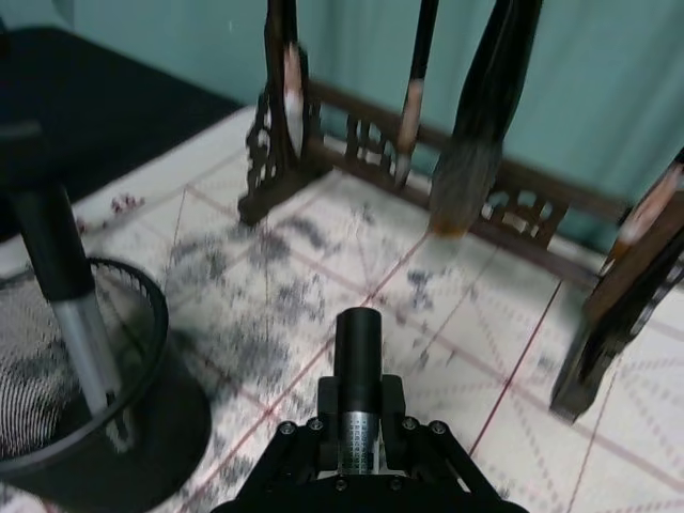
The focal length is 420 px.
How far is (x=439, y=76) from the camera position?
1.073ft

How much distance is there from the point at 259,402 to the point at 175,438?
5.5 cm

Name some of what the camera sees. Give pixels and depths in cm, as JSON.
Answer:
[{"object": "marker", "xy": [359, 341], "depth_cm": 15.9}]

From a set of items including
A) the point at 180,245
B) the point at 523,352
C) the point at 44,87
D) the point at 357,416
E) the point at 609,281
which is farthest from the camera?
the point at 44,87

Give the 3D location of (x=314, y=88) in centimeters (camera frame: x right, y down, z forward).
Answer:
(-1.6, -10.7, 26.7)

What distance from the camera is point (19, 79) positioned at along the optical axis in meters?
0.497

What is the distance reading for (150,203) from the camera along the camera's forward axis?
347mm

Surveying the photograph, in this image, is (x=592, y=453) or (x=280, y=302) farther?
(x=280, y=302)

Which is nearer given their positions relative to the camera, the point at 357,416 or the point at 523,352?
the point at 357,416

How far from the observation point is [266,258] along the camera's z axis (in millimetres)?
307

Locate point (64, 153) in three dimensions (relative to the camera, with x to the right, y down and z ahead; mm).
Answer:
(-261, -98, 396)

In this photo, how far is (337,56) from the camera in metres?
0.369

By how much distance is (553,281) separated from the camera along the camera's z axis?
0.294 meters

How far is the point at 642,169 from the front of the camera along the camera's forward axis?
281mm

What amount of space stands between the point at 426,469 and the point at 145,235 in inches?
10.95

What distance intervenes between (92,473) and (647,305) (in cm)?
24.1

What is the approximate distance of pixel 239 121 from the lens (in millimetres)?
430

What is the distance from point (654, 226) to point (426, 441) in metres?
0.141
